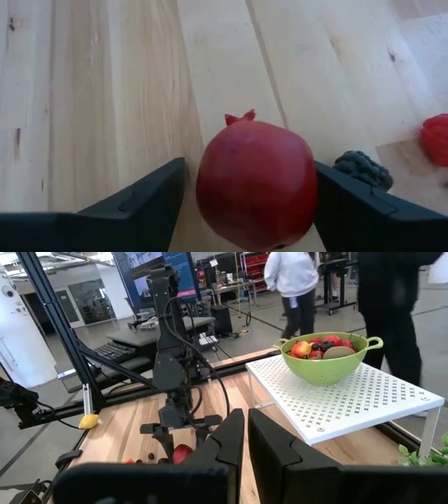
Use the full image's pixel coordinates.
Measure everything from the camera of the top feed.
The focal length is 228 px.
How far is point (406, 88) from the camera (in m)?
0.127
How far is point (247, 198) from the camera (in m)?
0.067
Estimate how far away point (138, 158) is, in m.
0.112
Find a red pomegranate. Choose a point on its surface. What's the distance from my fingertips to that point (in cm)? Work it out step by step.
Where the fingertips would meet: at (246, 167), depth ≈ 11.0 cm
Red pomegranate: at (256, 183), depth ≈ 6.7 cm
Forward = object depth - fingertip depth = 6.7 - 11.0 = -4.3 cm
Right of the fingertips ≈ -0.1 cm
Down from the fingertips ≈ -0.3 cm
Total distance = √(forward² + right² + down²) = √((-4.3)² + (-0.1)² + (-0.3)²) = 4.3 cm
